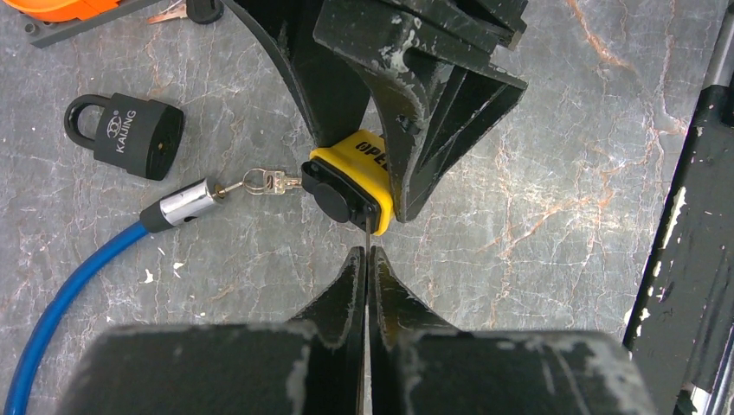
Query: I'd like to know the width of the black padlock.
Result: Roughly 5.2 cm.
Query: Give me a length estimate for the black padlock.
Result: Roughly 9.1 cm.
